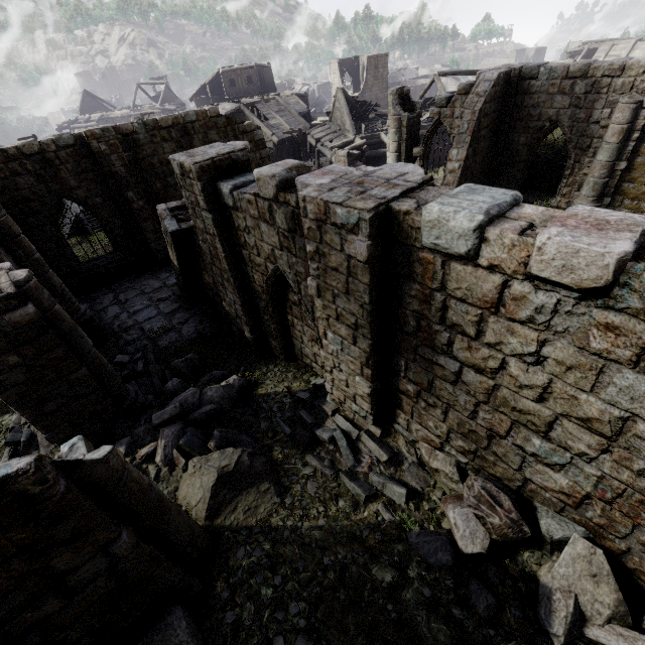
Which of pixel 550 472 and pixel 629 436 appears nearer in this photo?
pixel 629 436

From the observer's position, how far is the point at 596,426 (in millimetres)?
3273

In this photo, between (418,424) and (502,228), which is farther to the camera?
(418,424)

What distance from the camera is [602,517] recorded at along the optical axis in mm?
3801

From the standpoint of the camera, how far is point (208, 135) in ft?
52.1

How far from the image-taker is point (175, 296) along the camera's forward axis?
548 inches

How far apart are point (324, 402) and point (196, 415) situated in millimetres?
2925

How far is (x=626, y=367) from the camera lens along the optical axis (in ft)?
9.16

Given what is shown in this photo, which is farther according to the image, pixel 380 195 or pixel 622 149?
pixel 622 149

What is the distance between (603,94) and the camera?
11875 millimetres

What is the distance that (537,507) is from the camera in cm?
445

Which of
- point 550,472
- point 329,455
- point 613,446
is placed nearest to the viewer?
point 613,446

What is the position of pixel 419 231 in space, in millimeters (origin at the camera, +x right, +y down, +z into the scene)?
(1103, -1035, 3658)

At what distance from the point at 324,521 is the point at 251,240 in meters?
5.60

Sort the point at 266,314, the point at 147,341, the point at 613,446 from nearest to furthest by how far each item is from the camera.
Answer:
the point at 613,446, the point at 266,314, the point at 147,341

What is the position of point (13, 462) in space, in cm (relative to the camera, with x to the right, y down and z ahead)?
(-232, 105, 242)

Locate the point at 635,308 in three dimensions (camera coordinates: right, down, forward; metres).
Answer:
(2.46, -0.11, 2.54)

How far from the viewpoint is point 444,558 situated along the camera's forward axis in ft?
15.2

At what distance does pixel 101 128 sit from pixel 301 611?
662 inches

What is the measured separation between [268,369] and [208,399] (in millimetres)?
2064

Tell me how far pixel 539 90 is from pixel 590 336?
15432 mm

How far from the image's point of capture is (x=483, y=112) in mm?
13211

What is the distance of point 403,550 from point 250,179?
722 centimetres
